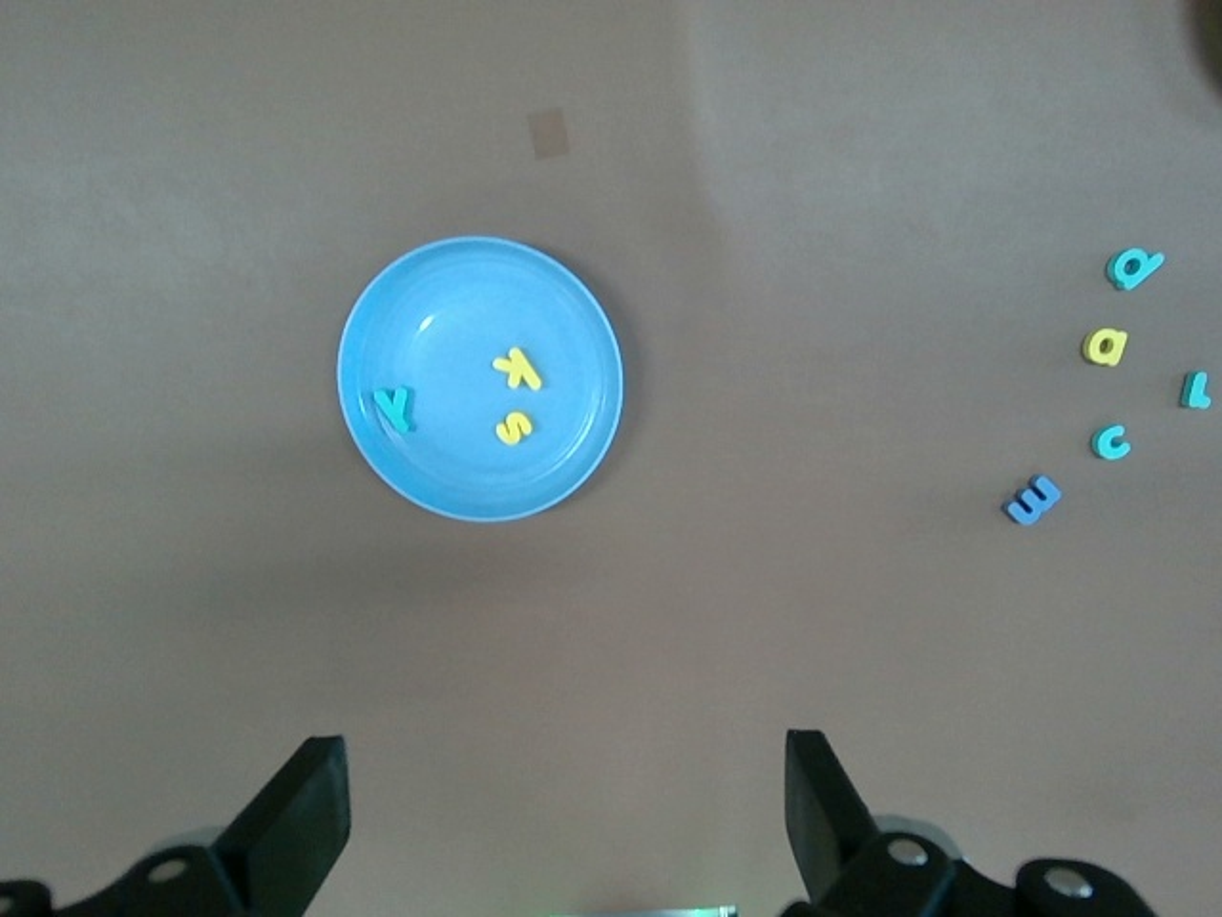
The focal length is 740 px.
The real-world width of the blue plate at (x=482, y=367) is close to 0.20 m.
Along the camera's viewing axis, the letter at (x=1104, y=344) is 0.53 m out.
